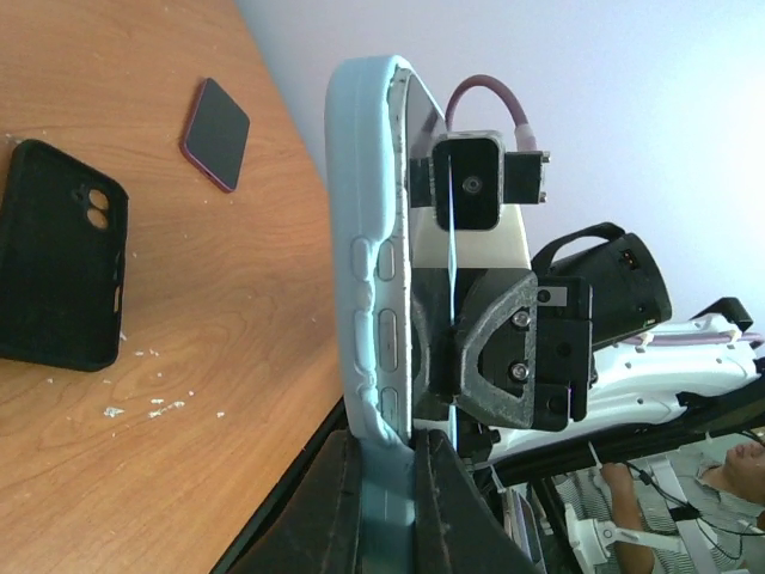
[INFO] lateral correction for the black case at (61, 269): left
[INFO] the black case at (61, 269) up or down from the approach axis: down
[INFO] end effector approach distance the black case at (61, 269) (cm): 19.7
